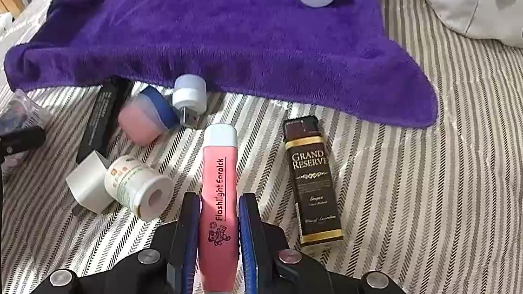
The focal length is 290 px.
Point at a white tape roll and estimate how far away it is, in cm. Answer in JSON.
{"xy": [139, 184], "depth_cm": 14.7}
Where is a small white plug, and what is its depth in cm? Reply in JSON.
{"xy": [188, 98], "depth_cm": 18.2}
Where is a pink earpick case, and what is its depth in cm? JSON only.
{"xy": [219, 212], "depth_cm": 11.0}
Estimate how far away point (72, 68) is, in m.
0.227
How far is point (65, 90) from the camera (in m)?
0.247
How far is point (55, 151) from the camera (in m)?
0.210
